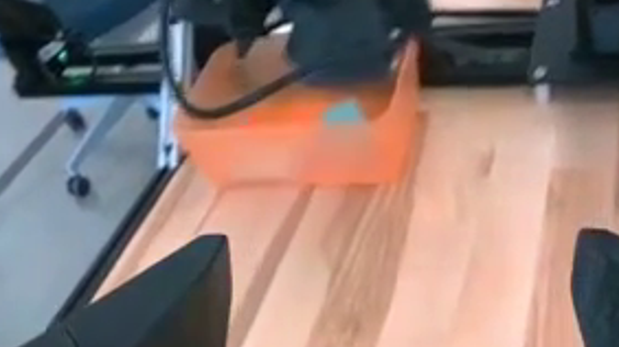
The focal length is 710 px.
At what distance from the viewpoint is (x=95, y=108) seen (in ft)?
8.035

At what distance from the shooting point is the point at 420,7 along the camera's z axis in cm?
49.9

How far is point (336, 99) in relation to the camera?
63.0cm

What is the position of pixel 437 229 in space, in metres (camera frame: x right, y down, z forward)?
(0.091, 0.039, 0.502)

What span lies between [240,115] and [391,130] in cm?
17.5

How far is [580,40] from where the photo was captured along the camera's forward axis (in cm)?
55.8

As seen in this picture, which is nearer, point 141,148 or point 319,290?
point 319,290

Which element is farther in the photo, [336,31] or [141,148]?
[141,148]

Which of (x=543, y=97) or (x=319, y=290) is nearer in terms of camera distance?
(x=319, y=290)

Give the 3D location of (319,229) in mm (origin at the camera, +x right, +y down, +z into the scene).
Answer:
(8, 42, 536)

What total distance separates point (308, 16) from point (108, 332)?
0.406m

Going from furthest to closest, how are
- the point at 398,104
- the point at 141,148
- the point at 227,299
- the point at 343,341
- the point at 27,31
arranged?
1. the point at 141,148
2. the point at 27,31
3. the point at 398,104
4. the point at 343,341
5. the point at 227,299

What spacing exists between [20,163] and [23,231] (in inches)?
14.58

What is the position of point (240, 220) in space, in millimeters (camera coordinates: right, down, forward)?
(-54, 37, 568)

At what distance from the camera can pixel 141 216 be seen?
0.609 metres

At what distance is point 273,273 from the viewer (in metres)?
0.515

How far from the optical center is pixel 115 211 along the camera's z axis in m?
2.050

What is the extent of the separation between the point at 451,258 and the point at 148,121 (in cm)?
198.4

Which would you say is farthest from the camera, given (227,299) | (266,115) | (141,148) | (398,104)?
(141,148)

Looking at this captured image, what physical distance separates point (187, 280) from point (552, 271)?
399mm

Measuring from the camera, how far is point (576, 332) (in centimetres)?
41.1

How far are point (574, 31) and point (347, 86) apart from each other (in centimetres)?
19.8

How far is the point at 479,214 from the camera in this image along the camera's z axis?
1.641ft
